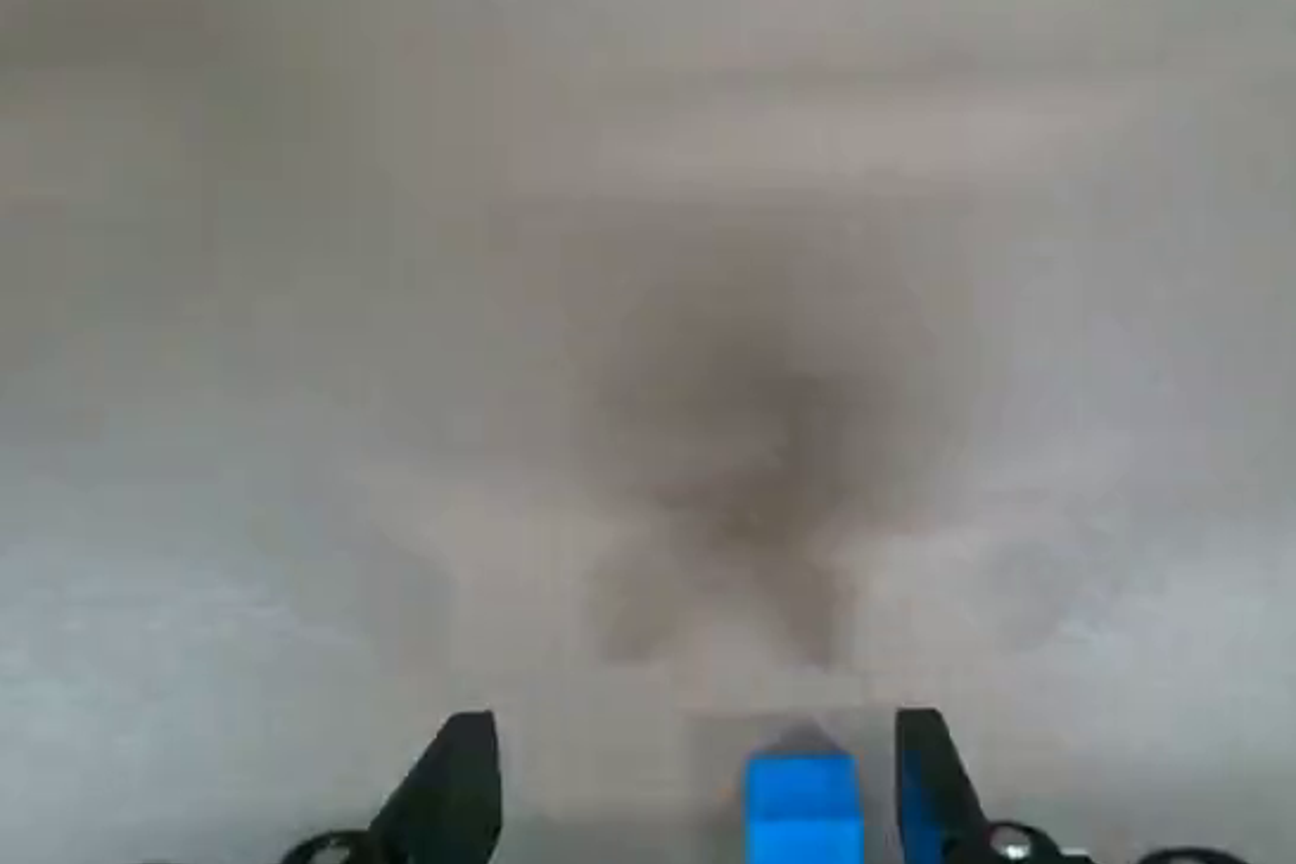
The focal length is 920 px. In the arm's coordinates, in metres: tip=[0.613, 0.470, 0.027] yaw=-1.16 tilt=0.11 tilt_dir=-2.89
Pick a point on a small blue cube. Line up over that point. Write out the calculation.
Small blue cube: at (805, 858)
Going straight down, the gripper lands at: (710, 678)
Gap right in the picture ≈ 0.017 m
Gap up in the picture ≈ -0.023 m
Picture right, in the arm's axes = (cos(yaw), sin(yaw)) = (cos(-1.16), sin(-1.16)) = (0.399, -0.917)
Picture up, in the arm's axes = (-sin(yaw), cos(yaw)) = (0.917, 0.399)
Move = gap right × picture right + gap up × picture up = 0.017 × (0.399, -0.917) + (-0.023) × (0.917, 0.399) = (-0.014, -0.025) m
Goal = tip + move = (0.613, 0.470) + (-0.014, -0.025) = (0.599, 0.445) m
Distance to move = √((-0.014)² + (-0.025)²) = 0.029 m
Lined up to begin with (within 0.02 m)? 0.029 ≥ 0.02, so no
